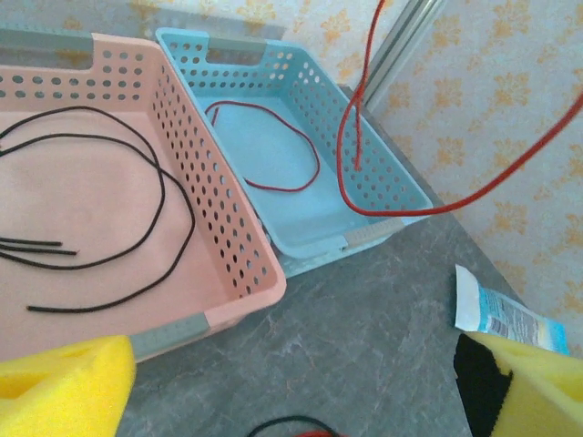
The forward offset of the blue-white packet located at (485,309) from the gripper's fingertips along the gripper's axis is 26 centimeters.
To reach the blue basket located at (311,225), the hand has to go right.
Measured from the fingertips, the pink basket located at (82,193) is 29 centimeters away.
